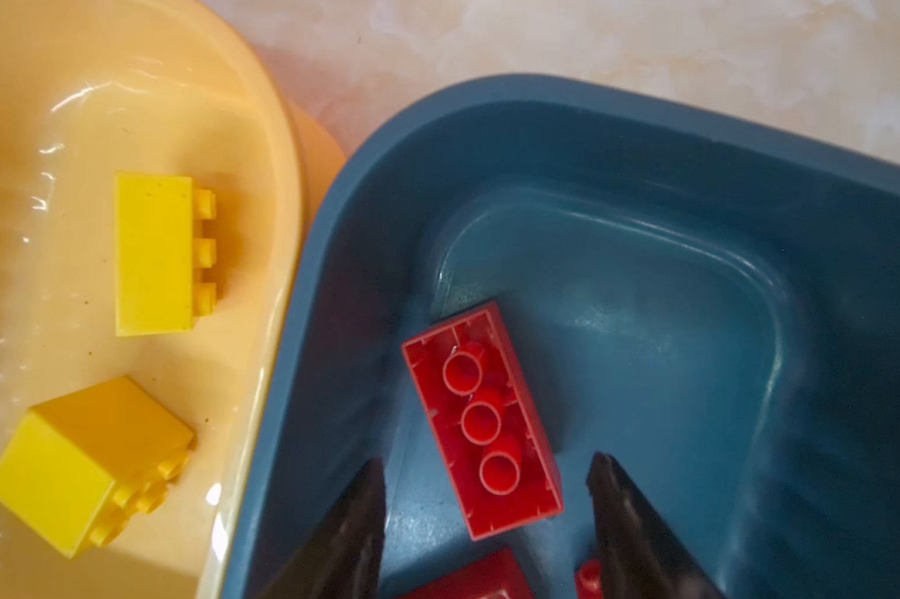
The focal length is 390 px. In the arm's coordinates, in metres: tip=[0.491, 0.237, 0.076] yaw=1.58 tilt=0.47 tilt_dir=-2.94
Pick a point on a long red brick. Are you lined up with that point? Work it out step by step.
Long red brick: pixel (482, 421)
Spot straight below the gripper: (493, 420)
Gap right in the picture ~ -0.004 m
Gap up in the picture ~ -0.001 m
Picture right, in the arm's axes = (cos(yaw), sin(yaw)) = (cos(1.58), sin(1.58)) = (-0.009, 1.000)
Picture up, in the arm's axes = (-sin(yaw), cos(yaw)) = (-1.000, -0.009)
Move = gap right * picture right + gap up * picture up = -0.004 * (-0.009, 1.000) + (-0.001) * (-1.000, -0.009) = (0.001, -0.004) m
Goal = tip + move = (0.491, 0.237) + (0.001, -0.004) = (0.492, 0.233) m
Length of the move = sqrt(0.001**2 + (-0.004)**2) = 0.004 m
Lined up (within 0.02 m)? 0.004 < 0.02, so yes
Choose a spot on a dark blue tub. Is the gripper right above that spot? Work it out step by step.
Dark blue tub: pixel (832, 210)
Spot straight below the gripper: (493, 420)
Gap right in the picture ~ 0.079 m
Gap up in the picture ~ 0.059 m
Picture right, in the arm's axes = (cos(yaw), sin(yaw)) = (cos(1.58), sin(1.58)) = (-0.009, 1.000)
Picture up, in the arm's axes = (-sin(yaw), cos(yaw)) = (-1.000, -0.009)
Move = gap right * picture right + gap up * picture up = 0.079 * (-0.009, 1.000) + 0.059 * (-1.000, -0.009) = (-0.060, 0.078) m
Goal = tip + move = (0.491, 0.237) + (-0.060, 0.078) = (0.431, 0.315) m
Length of the move = sqrt((-0.060)**2 + 0.078**2) = 0.098 m
Lined up (within 0.02 m)? 0.098 >= 0.02, so no
